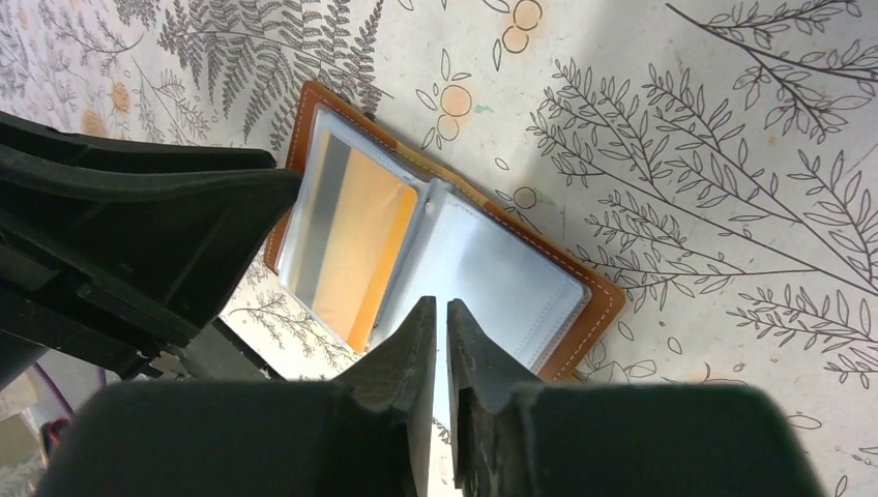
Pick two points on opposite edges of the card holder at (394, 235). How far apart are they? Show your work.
True size ≈ 14.4 cm
Opposite edges: (302, 189), (568, 377)
Size in the image = √((568 - 302)² + (377 - 189)²) = 326 px
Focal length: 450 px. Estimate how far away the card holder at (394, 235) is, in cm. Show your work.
Depth = focal length × true size / size in the image = 450 × 14.4 / 326 = 19.9 cm
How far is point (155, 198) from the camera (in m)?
0.15
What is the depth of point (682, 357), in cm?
14.5
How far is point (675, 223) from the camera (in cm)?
13.5
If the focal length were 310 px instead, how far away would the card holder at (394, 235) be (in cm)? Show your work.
Depth = focal length × true size / size in the image = 310 × 14.4 / 326 = 13.7 cm
